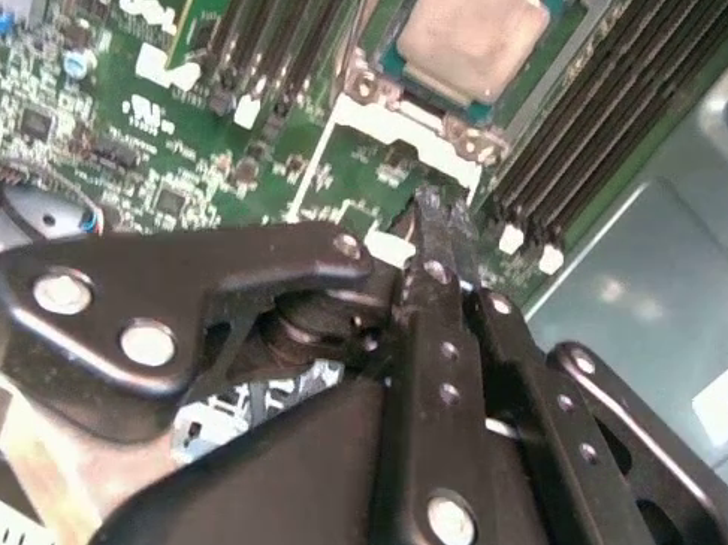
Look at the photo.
- spatial distance the point at <124, 238> to the cpu at <474, 23>: 6.3in
- the point at <94, 120> camera range: 9.3in
- estimated depth of the cpu at <474, 23>: 7.9in
- additional distance the point at <637, 282> beyond the point at <88, 293>: 5.6in
- farther target (the point at <108, 241>, the point at <269, 185>): the point at <269, 185>
- the point at <124, 238> distance from viewpoint: 3.3in
- point-to-point distance the point at <580, 388>–the point at <88, 293>: 3.3in
